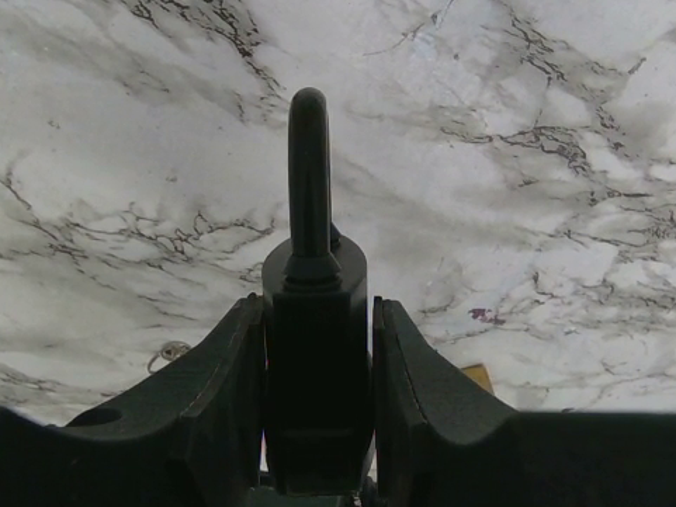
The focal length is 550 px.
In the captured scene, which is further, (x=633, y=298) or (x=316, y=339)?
(x=633, y=298)

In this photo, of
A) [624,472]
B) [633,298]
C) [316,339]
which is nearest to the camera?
[624,472]

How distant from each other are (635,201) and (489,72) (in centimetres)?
10.2

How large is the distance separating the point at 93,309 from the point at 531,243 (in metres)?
0.200

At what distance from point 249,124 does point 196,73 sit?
0.080 ft

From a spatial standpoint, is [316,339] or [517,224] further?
[517,224]

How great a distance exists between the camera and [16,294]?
23.7 centimetres

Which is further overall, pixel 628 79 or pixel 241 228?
pixel 241 228

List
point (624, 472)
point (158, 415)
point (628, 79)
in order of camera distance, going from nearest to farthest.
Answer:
point (624, 472)
point (158, 415)
point (628, 79)

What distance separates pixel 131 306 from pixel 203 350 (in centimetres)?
16.4

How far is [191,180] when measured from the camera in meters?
0.202

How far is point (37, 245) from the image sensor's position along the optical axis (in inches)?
8.57

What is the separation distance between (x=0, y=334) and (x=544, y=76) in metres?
0.257

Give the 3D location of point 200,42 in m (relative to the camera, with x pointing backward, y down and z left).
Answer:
(-0.164, -0.063, 0.041)

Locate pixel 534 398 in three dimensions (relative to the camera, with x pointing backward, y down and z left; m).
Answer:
(-0.359, 0.095, -0.129)

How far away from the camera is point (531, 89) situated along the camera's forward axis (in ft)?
0.615

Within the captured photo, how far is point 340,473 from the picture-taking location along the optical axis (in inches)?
5.05

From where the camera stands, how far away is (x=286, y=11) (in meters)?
0.160

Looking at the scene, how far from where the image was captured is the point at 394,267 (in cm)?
24.9

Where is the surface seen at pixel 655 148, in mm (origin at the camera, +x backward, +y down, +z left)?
(-213, -42, -126)

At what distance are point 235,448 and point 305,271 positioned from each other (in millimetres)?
41

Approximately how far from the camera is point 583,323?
0.987 ft

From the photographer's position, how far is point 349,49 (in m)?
0.171
